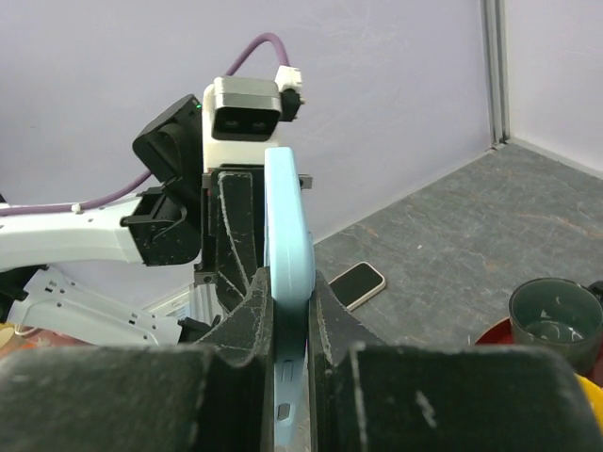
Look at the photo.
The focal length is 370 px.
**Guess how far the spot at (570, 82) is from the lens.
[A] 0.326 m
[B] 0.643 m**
B

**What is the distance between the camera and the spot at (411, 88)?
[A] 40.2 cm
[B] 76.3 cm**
B

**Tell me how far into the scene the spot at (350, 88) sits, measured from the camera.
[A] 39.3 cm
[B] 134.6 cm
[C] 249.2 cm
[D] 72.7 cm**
D

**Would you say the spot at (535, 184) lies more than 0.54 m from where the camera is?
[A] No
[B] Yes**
B

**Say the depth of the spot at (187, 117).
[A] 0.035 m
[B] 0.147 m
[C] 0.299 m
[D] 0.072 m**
C

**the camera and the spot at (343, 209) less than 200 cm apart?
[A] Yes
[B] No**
A

